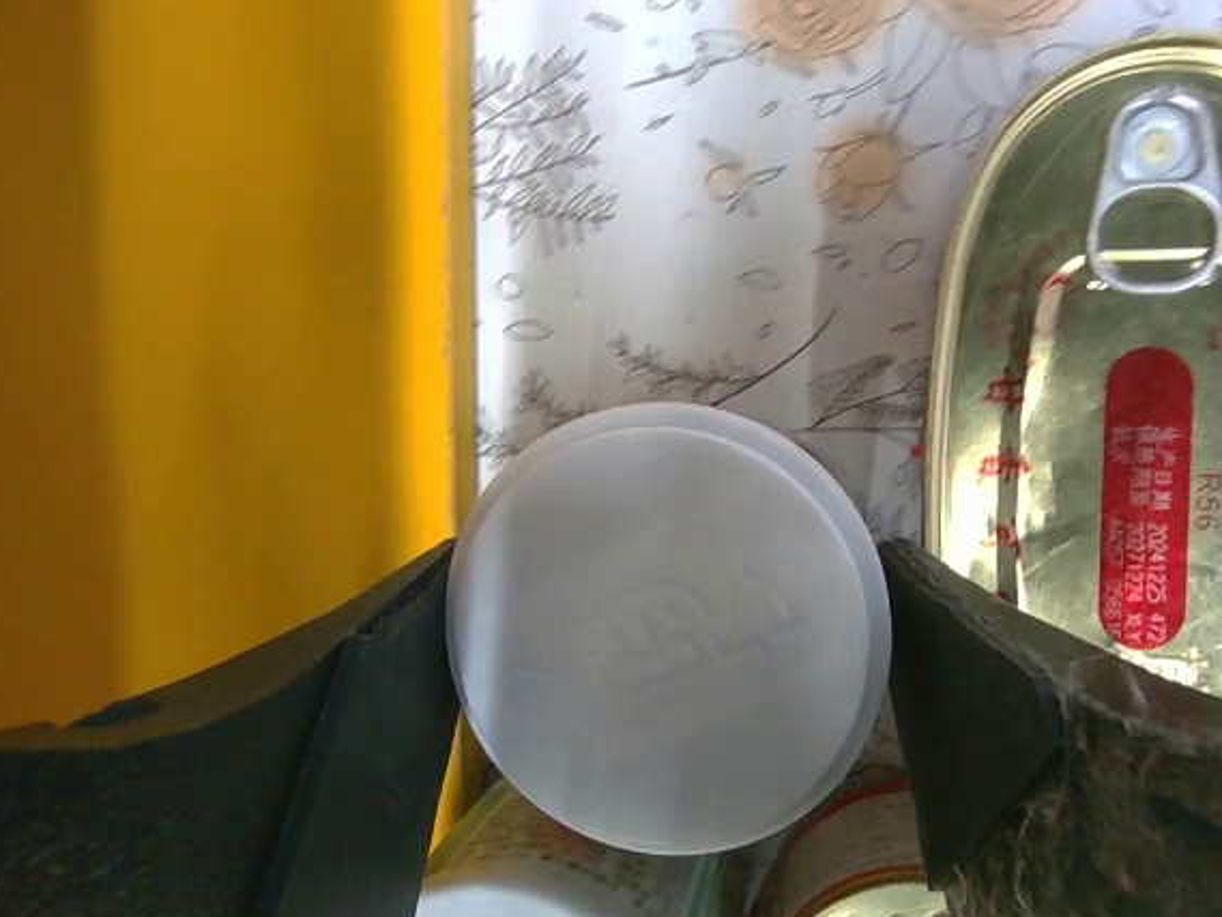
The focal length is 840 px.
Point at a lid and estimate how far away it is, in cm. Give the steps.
Location: (666, 610)
Endpoints: (668, 404), (668, 853)
Span in the image = 853 - 404 = 449 px
True span: about 6.4 cm
Depth = focal length * true span / span in the image = 840 * 6.4 / 449 = 12.0 cm
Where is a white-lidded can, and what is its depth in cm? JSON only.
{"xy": [518, 885], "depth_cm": 13.3}
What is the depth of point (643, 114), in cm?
19.1
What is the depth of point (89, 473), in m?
0.22
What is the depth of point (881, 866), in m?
0.15
